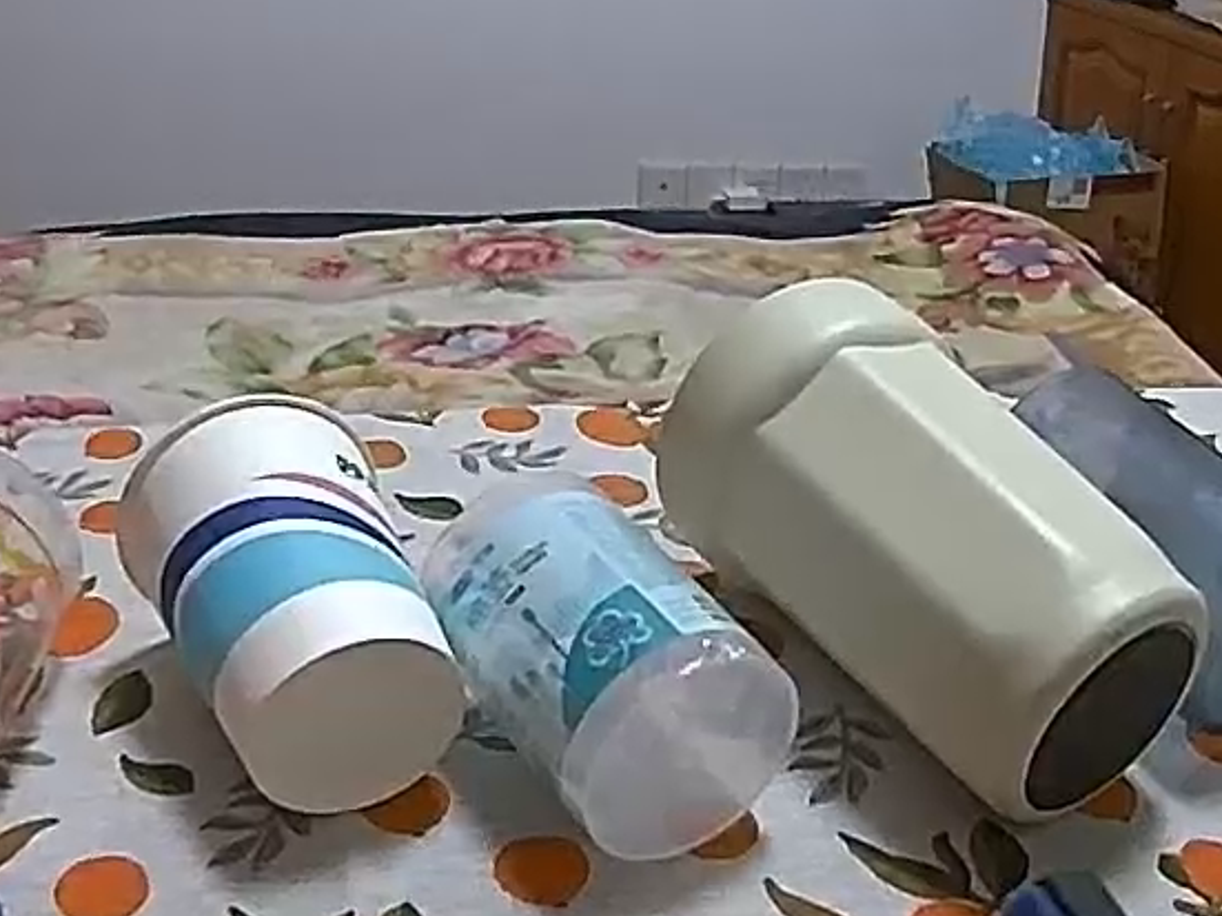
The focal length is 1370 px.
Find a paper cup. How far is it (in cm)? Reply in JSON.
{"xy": [265, 546], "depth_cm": 29.7}
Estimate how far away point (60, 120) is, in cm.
207.7
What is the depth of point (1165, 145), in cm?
194.0
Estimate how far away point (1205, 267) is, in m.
1.869
